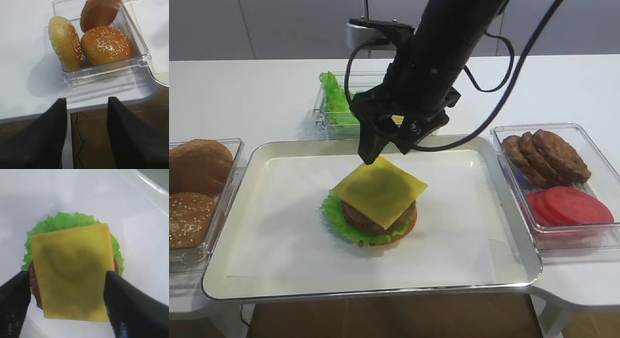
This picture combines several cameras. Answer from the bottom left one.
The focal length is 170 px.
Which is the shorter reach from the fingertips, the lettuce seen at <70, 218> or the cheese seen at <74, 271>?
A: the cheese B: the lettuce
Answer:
A
